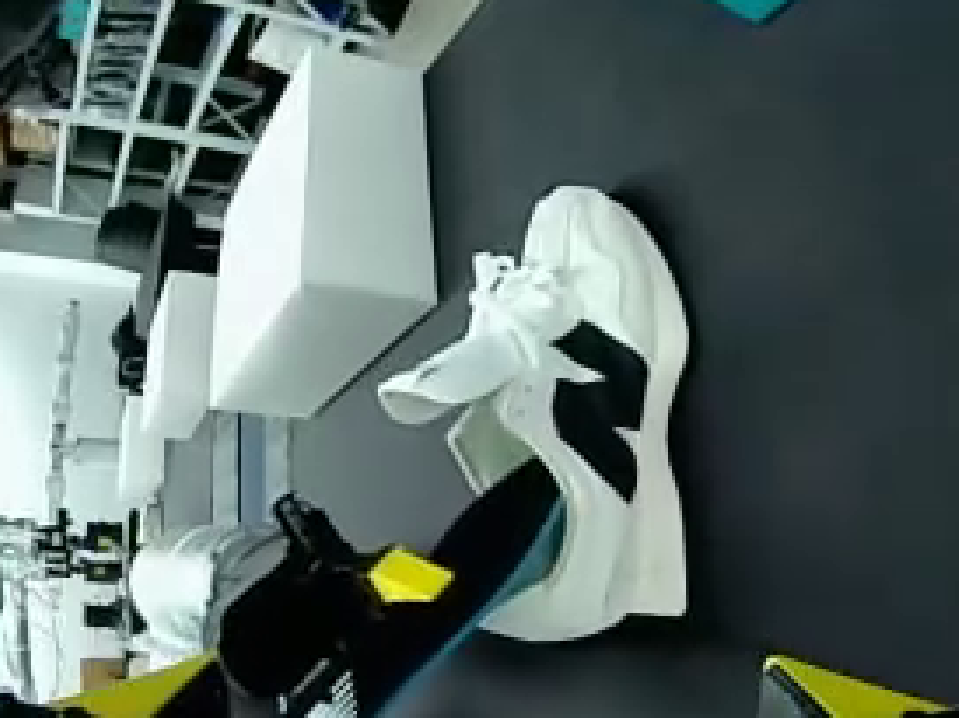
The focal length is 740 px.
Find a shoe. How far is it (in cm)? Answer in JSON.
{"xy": [565, 366], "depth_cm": 40.8}
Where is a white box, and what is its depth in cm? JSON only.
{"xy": [176, 390], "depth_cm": 157.1}
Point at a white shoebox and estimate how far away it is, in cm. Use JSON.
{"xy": [323, 257], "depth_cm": 64.3}
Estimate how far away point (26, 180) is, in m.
4.31
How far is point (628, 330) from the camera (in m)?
0.42
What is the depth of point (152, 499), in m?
2.55
